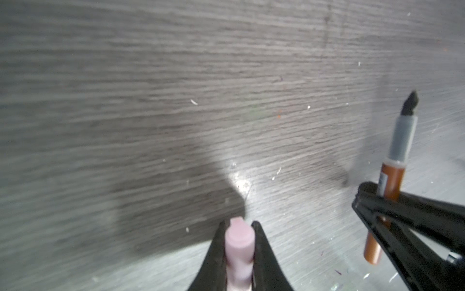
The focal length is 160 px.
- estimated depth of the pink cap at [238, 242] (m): 0.07
